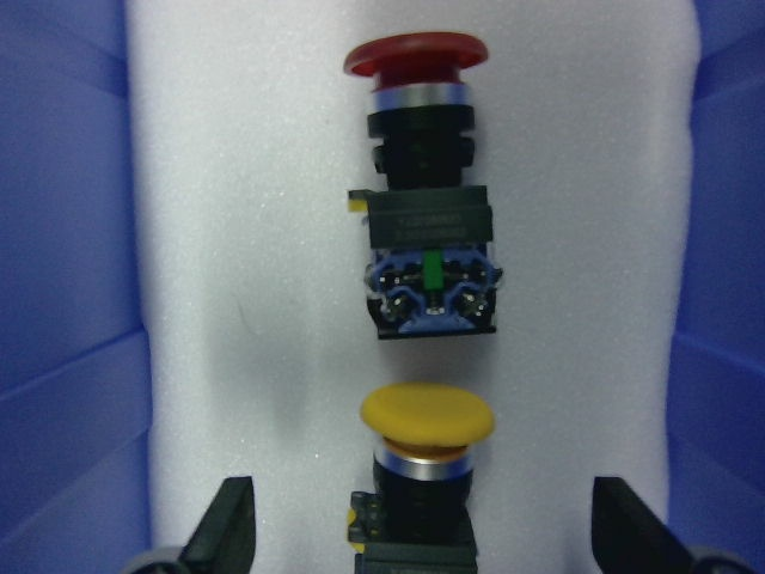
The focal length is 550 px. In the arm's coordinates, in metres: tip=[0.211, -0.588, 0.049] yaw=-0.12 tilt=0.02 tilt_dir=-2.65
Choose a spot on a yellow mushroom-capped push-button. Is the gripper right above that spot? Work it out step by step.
Yellow mushroom-capped push-button: at (427, 438)
Going straight down, the gripper lands at: (428, 487)
Offset right in the image ≈ 0.000 m
Offset up in the image ≈ 0.017 m
Image right, in the arm's axes = (cos(yaw), sin(yaw)) = (cos(-0.12), sin(-0.12)) = (0.993, -0.120)
Image up, in the arm's axes = (-sin(yaw), cos(yaw)) = (0.120, 0.993)
Move = offset right × image right + offset up × image up = 0.000 × (0.993, -0.120) + 0.017 × (0.120, 0.993) = (0.002, 0.017) m
Target = tip + move = (0.211, -0.588) + (0.002, 0.017) = (0.213, -0.571) m
Distance to move = √(0.002² + 0.017²) = 0.017 m
Lined up (within 0.02 m)? 0.017 < 0.02, so yes
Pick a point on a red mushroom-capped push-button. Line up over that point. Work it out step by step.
Red mushroom-capped push-button: at (420, 193)
Going straight down, the gripper lands at: (428, 487)
Offset right in the image ≈ -0.002 m
Offset up in the image ≈ 0.084 m
Image right, in the arm's axes = (cos(yaw), sin(yaw)) = (cos(-0.12), sin(-0.12)) = (0.993, -0.120)
Image up, in the arm's axes = (-sin(yaw), cos(yaw)) = (0.120, 0.993)
Move = offset right × image right + offset up × image up = -0.002 × (0.993, -0.120) + 0.084 × (0.120, 0.993) = (0.008, 0.084) m
Target = tip + move = (0.211, -0.588) + (0.008, 0.084) = (0.219, -0.504) m
Distance to move = √(0.008² + 0.084²) = 0.084 m
Lined up to begin with (within 0.02 m)? 0.084 ≥ 0.02, so no
